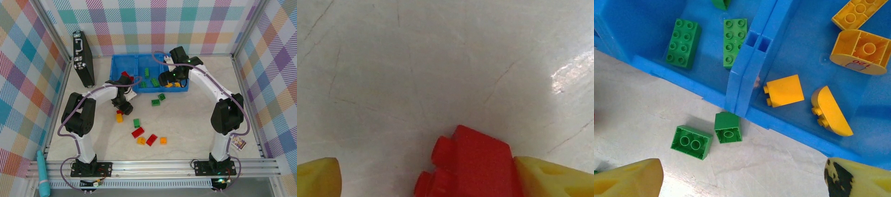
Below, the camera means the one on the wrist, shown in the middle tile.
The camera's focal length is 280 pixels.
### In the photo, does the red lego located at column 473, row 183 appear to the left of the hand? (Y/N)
N.

